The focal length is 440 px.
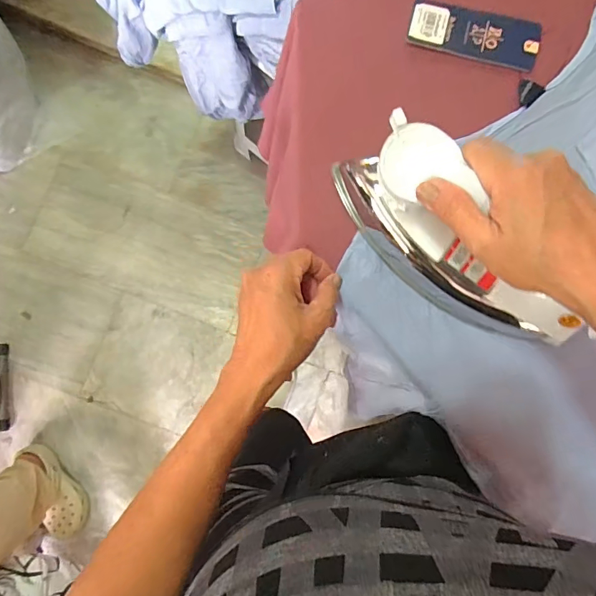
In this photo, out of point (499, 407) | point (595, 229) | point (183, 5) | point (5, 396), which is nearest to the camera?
point (595, 229)

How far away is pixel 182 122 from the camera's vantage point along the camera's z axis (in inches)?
56.17

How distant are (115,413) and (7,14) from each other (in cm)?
108.5

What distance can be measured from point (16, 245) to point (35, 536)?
0.758 meters

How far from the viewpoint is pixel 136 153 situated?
1286mm

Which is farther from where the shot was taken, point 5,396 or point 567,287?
point 5,396

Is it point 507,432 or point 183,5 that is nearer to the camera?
point 507,432

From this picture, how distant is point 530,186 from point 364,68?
0.227m

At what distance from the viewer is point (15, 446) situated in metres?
1.162

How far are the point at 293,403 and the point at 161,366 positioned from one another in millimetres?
377

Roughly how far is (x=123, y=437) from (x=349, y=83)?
1.112 m

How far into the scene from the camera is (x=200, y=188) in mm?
1268

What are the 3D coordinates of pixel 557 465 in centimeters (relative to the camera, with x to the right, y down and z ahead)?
(23.2, 15.0, 38.1)

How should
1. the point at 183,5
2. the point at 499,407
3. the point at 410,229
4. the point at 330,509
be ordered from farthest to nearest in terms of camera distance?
the point at 183,5
the point at 499,407
the point at 410,229
the point at 330,509

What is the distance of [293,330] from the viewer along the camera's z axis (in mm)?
341

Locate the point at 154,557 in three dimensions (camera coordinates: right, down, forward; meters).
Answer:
(-0.093, 0.168, 0.283)

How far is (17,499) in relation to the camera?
0.918 meters

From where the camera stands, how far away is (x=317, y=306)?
36.0cm

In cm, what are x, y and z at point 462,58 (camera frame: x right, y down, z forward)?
(15.1, -21.8, 40.9)

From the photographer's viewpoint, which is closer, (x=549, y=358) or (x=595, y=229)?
(x=595, y=229)

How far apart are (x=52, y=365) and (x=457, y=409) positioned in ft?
3.752

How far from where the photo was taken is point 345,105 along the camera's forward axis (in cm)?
41.4

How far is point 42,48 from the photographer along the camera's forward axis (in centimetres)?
125.1
